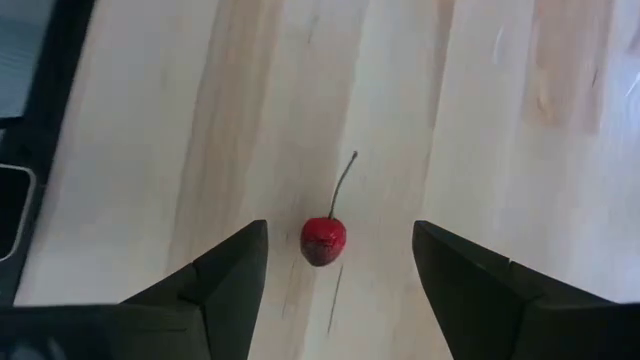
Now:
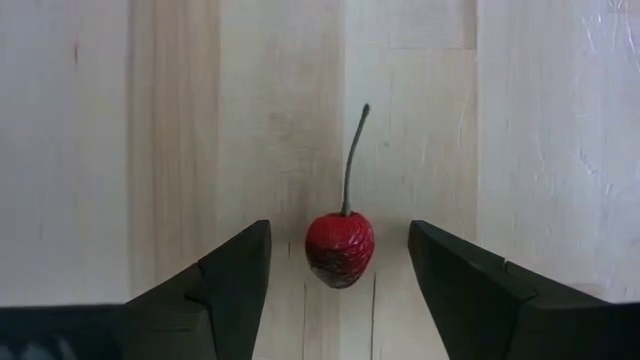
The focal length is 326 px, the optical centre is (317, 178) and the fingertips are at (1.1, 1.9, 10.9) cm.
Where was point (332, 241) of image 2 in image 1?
[318, 235]
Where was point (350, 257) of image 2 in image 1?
[329, 247]
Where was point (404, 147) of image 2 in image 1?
[376, 181]
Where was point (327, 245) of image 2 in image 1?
[314, 237]
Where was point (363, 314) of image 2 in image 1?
[331, 286]
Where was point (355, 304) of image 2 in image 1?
[326, 278]
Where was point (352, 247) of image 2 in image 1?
[331, 240]
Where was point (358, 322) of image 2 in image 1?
[326, 291]
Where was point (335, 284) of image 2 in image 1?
[316, 263]
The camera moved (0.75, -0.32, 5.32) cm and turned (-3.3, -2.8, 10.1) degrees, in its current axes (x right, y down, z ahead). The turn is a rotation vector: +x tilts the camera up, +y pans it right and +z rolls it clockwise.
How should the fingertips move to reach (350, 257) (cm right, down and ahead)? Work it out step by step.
Match in image 1: (329, 247)
Lens distortion: small
Without the rotation = (329, 247) rotated by (3.3, 2.8, -10.1) degrees = (355, 223)
Parallax in y = 223 − 257 = -34 px
Pixels from centre = 223 − 178 = 45 px
Depth = (focal length × move down − pixels from centre × move ahead) / parallax = (326 × (-0.32) − 45 × 5.32) / (-34) = (-104.32 − 239.4) / (-34) = -343.72 / (-34) = 10.1 cm
Right of the camera = (x − centre x) × depth / focal length = (350 − 317) × 10.1 / 326 = 1.0 cm
Down from the camera = (y − centre y) × depth / focal length = (257 − 178) × 10.1 / 326 = 2.4 cm
From the fingertips = (right, down, depth) − fingertips = (1.0, 2.4, 10.1) − (1.1, 1.9, 10.9) = (-0.1, 0.5, -0.8) cm
Between the fingers? yes
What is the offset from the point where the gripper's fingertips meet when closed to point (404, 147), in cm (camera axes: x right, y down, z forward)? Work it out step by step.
Match in image 1: (376, 181)
Lens distortion: small
Without the rotation = (376, 181) rotated by (3.3, 2.8, -10.1) degrees = (391, 150)
Parallax in x = 391 − 404 = -13 px
Pixels from centre = 391 − 317 = 74 px
Depth = (focal length × move right − pixels from centre × move ahead) / parallax = (326 × 0.75 − 74 × 5.32) / (-13) = (244.5 − 393.68) / (-13) = -149.18 / (-13) = 11.5 cm
Right of the camera = (x − centre x) × depth / focal length = (404 − 317) × 11.5 / 326 = 3.1 cm
Down from the camera = (y − centre y) × depth / focal length = (147 − 178) × 11.5 / 326 = -1.1 cm
From the fingertips = (right, down, depth) − fingertips = (3.1, -1.1, 11.5) − (1.1, 1.9, 10.9) = (2.0, -3.0, 0.6) cm
Between the fingers? no
